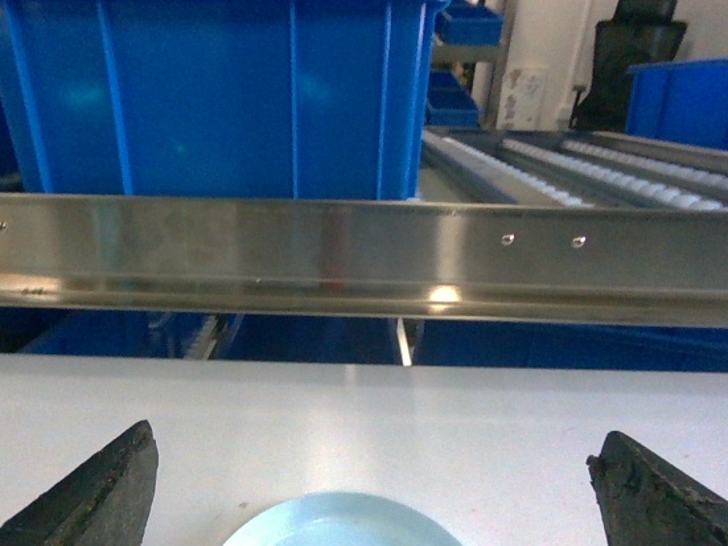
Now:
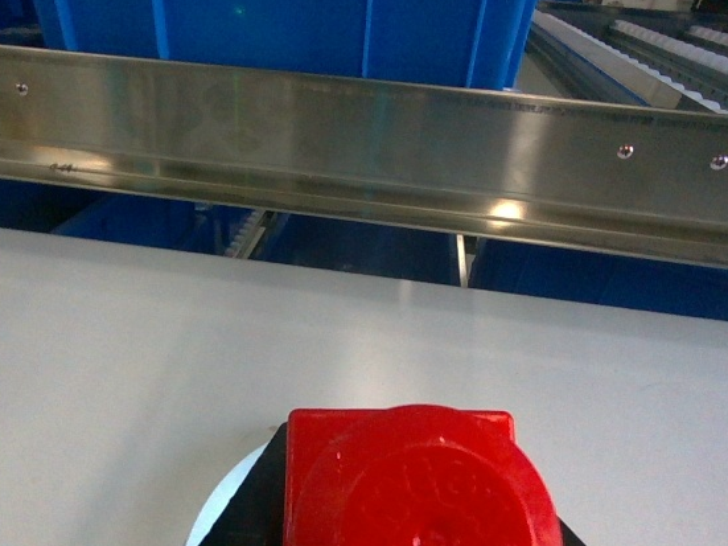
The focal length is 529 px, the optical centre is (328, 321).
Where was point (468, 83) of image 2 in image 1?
[378, 197]
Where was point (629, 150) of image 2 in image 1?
[510, 238]
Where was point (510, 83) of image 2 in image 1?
[412, 194]
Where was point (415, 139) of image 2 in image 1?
[343, 243]
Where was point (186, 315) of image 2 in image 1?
[153, 414]
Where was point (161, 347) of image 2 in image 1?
hidden
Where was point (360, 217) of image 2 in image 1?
[304, 311]
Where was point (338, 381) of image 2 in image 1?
[299, 457]
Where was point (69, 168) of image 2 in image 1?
[40, 291]
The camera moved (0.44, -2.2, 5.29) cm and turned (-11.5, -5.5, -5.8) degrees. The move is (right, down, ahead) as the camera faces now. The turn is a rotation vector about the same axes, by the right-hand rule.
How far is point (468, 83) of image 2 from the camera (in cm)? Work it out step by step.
Match in image 1: (378, 197)
Lens distortion: small
Without the rotation = (378, 197) rotated by (11.5, 5.5, 5.8) degrees = (455, 84)
Shift in x = 455 - 468 = -13 px
Pixels from centre = 455 - 328 = 127 px
Depth = (focal length * move right - pixels from centre * move ahead) / shift = (529 * 0.44 - 127 * 5.29) / (-13) = (232.76 - 671.83) / (-13) = -439.07 / (-13) = 33.8 cm
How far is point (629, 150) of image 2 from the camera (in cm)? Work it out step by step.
Match in image 1: (510, 238)
Lens distortion: small
Without the rotation = (510, 238) rotated by (11.5, 5.5, 5.8) degrees = (594, 142)
Shift in x = 594 - 629 = -35 px
Pixels from centre = 594 - 328 = 266 px
Depth = (focal length * move right - pixels from centre * move ahead) / shift = (529 * 0.44 - 266 * 5.29) / (-35) = (232.76 - 1407.14) / (-35) = -1174.38 / (-35) = 33.6 cm
